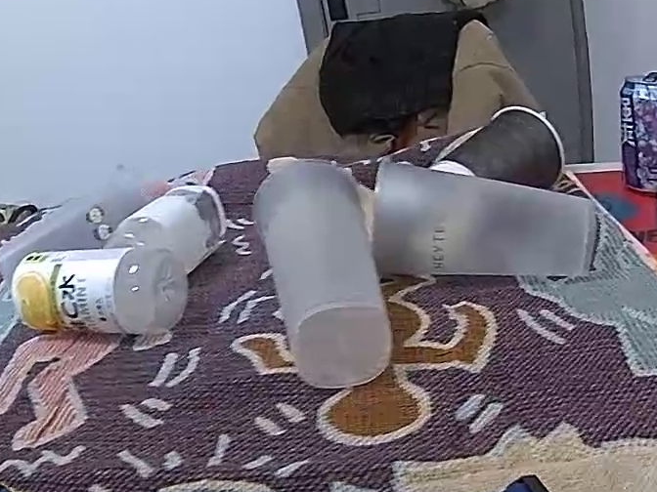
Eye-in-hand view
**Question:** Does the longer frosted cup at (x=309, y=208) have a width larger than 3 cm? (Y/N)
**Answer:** Y.

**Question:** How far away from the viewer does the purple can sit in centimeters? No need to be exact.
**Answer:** ~45 cm.

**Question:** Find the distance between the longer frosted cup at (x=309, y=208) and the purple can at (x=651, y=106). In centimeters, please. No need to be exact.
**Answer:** ~36 cm.

